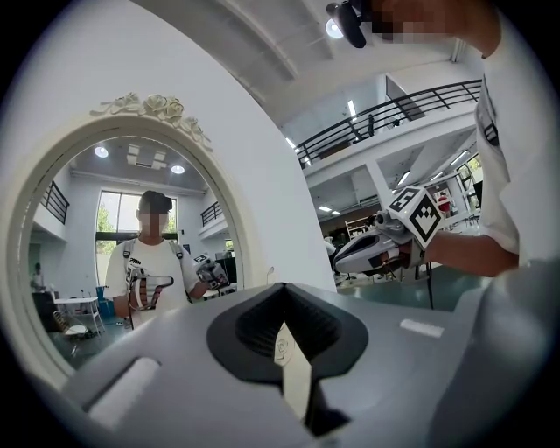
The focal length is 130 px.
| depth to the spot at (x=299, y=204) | 76 centimetres. |
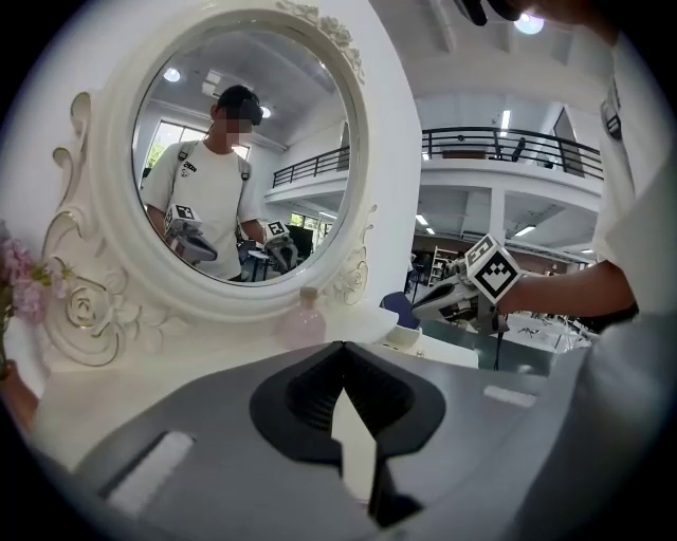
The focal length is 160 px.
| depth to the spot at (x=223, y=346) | 20 centimetres. |
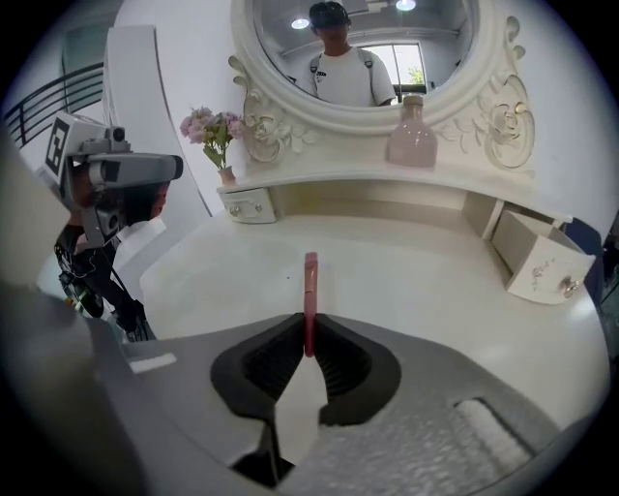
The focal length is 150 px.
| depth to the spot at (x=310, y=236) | 24 centimetres. |
